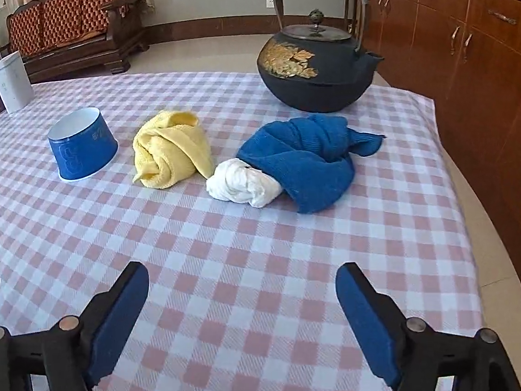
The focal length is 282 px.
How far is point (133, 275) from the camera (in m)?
0.097
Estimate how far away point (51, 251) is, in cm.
20.9
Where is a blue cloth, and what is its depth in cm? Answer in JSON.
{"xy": [307, 158], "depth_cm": 21.8}
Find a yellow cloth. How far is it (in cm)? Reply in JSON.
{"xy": [171, 151], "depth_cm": 23.9}
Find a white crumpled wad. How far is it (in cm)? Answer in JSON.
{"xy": [243, 185], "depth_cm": 20.7}
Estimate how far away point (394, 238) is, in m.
0.196
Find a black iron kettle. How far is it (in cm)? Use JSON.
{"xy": [314, 79], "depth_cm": 27.9}
